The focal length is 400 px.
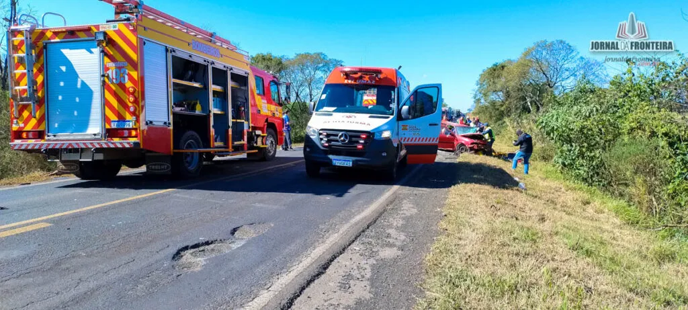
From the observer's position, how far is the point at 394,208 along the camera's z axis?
6.38 meters

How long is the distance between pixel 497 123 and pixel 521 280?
41.3 metres

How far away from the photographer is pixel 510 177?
10711mm

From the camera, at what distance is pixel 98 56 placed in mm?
7242

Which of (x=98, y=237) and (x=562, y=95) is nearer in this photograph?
(x=98, y=237)

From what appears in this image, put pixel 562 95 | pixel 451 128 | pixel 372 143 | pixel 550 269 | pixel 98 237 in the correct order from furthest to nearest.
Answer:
1. pixel 451 128
2. pixel 562 95
3. pixel 372 143
4. pixel 98 237
5. pixel 550 269

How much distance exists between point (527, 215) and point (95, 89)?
25.2 feet

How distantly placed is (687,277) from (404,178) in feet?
20.4

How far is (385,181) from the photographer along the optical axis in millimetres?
9234

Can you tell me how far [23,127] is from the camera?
747 centimetres

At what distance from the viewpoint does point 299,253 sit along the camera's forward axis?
13.5 feet

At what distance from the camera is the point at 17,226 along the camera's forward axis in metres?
4.75

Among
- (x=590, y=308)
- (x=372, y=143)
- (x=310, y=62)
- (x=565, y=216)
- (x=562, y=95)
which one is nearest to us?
(x=590, y=308)

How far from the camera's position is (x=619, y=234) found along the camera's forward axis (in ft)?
20.5

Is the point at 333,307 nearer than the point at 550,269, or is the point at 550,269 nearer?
the point at 333,307

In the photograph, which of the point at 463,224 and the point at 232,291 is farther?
the point at 463,224

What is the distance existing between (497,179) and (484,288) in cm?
713

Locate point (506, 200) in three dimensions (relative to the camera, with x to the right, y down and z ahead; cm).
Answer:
(285, 79, 707)

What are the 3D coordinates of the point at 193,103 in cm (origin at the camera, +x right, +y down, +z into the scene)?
(-342, -117, 912)

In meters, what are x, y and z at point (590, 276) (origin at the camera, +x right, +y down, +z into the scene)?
(2.17, 1.07, 3.53)

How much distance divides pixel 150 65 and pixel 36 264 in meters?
4.70

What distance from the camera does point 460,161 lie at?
46.0 ft

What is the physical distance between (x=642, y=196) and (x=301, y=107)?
104 feet
